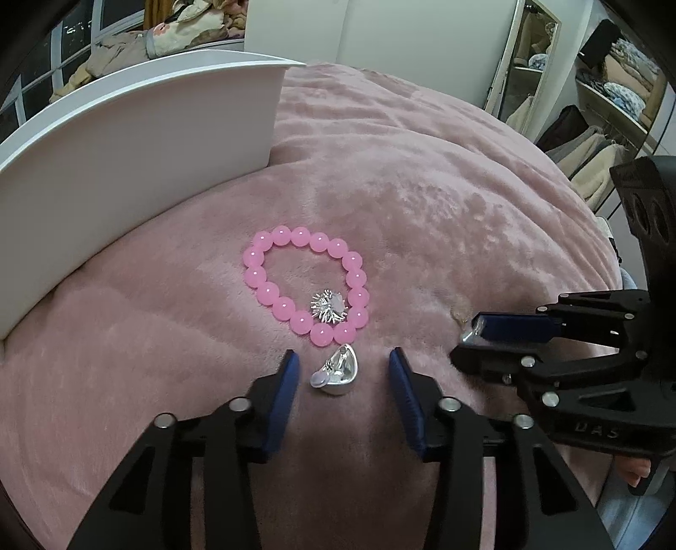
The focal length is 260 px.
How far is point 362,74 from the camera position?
1.217 ft

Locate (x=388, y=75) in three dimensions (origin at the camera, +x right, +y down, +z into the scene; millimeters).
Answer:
(108, -488, 430)

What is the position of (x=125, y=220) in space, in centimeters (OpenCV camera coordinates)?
(-13.8, -4.5, 11.9)

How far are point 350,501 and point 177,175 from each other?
0.20m

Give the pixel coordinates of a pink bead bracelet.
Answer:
[306, 284]

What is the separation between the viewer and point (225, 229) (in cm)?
14.1

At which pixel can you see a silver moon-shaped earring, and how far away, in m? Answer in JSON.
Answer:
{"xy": [336, 375], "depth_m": 0.115}

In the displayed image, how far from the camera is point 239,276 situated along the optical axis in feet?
0.43

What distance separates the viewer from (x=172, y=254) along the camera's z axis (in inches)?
4.91

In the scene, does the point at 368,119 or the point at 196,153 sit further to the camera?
the point at 368,119

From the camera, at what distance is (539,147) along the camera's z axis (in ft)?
3.81

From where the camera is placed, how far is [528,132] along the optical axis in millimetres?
1162

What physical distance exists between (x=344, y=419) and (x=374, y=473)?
2.9 cm

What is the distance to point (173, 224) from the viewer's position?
135 millimetres

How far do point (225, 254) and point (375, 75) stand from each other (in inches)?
20.13

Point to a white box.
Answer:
[140,140]

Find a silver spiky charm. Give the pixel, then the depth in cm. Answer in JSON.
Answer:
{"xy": [328, 308], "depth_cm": 13.6}

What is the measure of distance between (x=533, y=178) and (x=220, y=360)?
0.40m

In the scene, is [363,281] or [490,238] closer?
[363,281]

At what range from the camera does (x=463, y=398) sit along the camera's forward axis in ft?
0.38

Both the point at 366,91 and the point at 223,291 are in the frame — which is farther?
the point at 366,91
